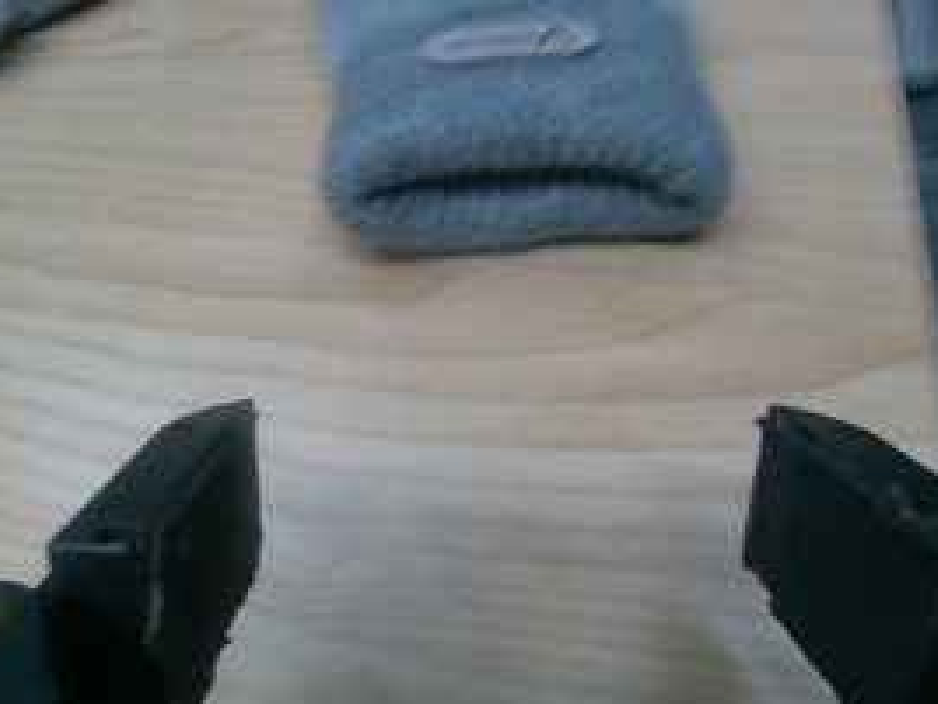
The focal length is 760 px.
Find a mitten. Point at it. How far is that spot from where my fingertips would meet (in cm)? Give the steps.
Where the fingertips would meet: at (489, 464), depth ≈ 11.2 cm
Mitten: at (526, 124), depth ≈ 14.8 cm
Ahead = object depth − fingertip depth = 14.8 − 11.2 = 3.6 cm
Right of the fingertips ≈ 1.0 cm
Down from the fingertips ≈ -6.4 cm
Total distance = √(ahead² + right² + down²) = √(3.6² + 1.0² + (-6.4)²) = 7.4 cm
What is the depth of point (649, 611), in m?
0.117
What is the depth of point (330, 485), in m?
0.137
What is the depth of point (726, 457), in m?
0.132
